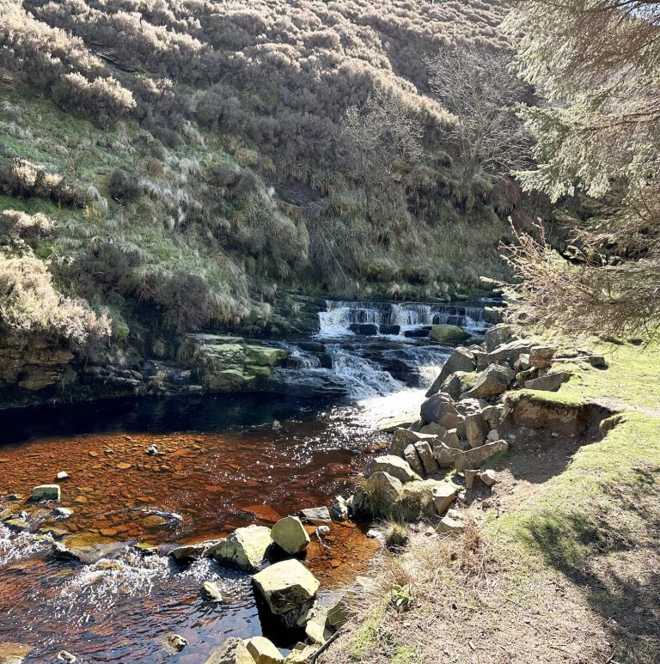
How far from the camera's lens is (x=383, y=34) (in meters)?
38.4

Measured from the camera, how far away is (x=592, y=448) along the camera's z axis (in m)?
5.62

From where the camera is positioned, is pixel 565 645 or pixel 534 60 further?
pixel 534 60

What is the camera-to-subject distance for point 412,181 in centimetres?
2711

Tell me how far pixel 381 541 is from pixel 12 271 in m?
10.6

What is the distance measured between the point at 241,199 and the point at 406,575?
18821 mm

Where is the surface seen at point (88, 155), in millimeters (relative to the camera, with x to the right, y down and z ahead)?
(-8809, -6438, 17344)

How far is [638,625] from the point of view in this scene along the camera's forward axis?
10.6 feet

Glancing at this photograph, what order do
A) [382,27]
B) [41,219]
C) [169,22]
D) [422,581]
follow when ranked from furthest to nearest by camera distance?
[382,27] → [169,22] → [41,219] → [422,581]

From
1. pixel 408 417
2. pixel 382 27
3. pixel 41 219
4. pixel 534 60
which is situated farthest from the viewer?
pixel 382 27

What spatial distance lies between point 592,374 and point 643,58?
4.53 m

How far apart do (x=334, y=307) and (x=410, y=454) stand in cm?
1182

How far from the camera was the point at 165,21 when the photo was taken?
28406 millimetres

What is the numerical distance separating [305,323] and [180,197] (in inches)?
276

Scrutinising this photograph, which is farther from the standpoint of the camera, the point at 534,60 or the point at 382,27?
the point at 382,27

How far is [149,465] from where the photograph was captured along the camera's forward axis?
8.56 m

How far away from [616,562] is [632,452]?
6.00ft

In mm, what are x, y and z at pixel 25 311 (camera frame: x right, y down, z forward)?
(-7096, -480, 11055)

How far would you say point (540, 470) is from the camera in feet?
19.1

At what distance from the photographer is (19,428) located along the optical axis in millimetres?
9945

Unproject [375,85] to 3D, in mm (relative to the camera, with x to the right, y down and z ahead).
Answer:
(2824, -15436, 29703)

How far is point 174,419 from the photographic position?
36.3 feet
